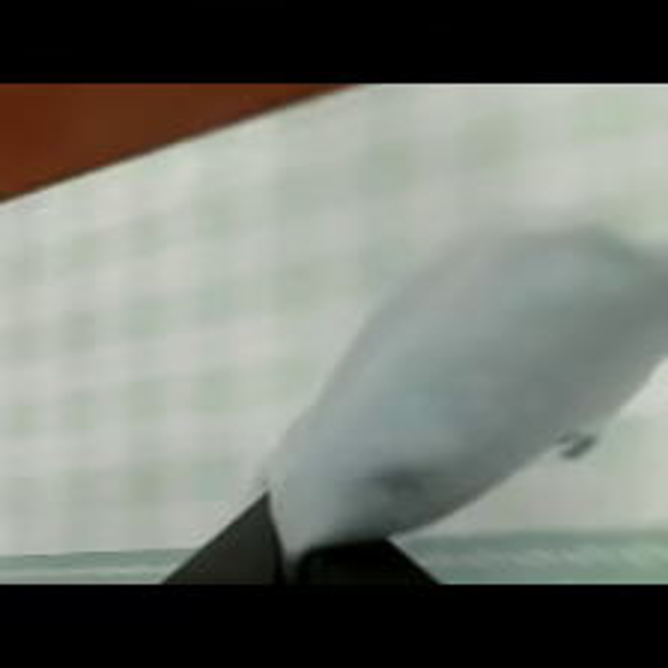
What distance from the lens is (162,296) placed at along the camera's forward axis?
0.63 m

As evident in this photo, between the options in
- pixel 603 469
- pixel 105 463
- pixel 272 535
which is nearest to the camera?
pixel 272 535

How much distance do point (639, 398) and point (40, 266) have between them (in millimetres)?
560

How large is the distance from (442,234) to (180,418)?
27.8 centimetres

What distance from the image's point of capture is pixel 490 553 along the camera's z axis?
497mm

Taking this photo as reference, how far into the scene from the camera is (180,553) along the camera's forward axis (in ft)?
2.00

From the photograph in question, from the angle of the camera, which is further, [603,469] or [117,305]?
[117,305]

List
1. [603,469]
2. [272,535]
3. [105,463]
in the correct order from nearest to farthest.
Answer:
[272,535] < [603,469] < [105,463]

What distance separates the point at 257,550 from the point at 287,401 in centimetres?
42.3

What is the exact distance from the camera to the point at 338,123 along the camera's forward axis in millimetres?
557

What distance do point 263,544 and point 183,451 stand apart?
0.47 metres

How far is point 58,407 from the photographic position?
0.68 metres

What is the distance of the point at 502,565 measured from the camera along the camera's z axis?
49.3 cm

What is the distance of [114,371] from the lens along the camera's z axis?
0.65 m

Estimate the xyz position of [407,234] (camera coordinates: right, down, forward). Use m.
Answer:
(0.090, -0.106, 0.527)

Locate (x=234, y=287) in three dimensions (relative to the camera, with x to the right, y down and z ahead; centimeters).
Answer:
(-4.9, -7.3, 59.4)

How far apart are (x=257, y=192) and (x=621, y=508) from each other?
1.225 feet

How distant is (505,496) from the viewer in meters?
0.49

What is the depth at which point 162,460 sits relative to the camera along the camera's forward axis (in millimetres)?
623

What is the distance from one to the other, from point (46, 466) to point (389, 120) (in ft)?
1.50

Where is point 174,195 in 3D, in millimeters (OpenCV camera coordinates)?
(-106, -162, 627)

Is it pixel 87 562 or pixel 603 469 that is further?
pixel 87 562

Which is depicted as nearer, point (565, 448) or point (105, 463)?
point (565, 448)
